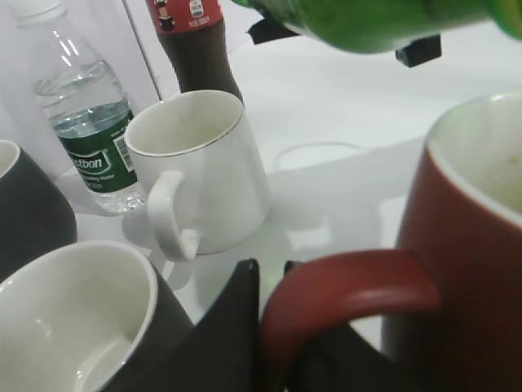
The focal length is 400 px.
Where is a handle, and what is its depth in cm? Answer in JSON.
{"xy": [343, 295], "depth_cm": 6.8}
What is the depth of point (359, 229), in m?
0.276
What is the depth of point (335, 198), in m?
0.305
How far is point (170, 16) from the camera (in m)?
0.330
